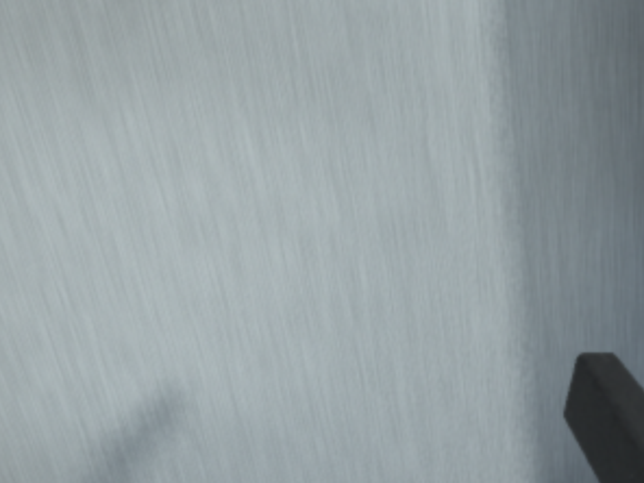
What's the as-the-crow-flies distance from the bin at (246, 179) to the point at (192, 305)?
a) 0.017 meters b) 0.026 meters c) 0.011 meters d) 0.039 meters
d) 0.039 meters
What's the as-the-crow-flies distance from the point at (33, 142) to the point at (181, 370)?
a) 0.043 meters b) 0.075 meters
b) 0.075 meters
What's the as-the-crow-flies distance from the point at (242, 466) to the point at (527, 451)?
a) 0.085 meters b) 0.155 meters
a) 0.085 meters
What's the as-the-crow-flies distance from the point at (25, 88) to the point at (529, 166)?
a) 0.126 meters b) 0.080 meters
a) 0.126 meters
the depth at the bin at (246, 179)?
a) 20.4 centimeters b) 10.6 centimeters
a) 20.4 centimeters
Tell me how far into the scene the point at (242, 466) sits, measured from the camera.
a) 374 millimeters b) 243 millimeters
b) 243 millimeters
